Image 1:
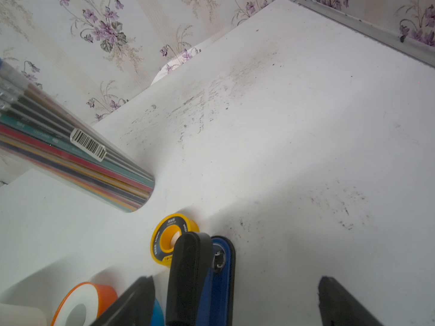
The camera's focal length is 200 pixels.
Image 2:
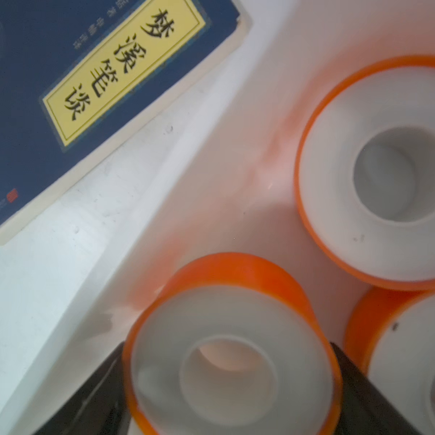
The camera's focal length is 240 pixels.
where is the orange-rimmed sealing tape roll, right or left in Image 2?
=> Right.
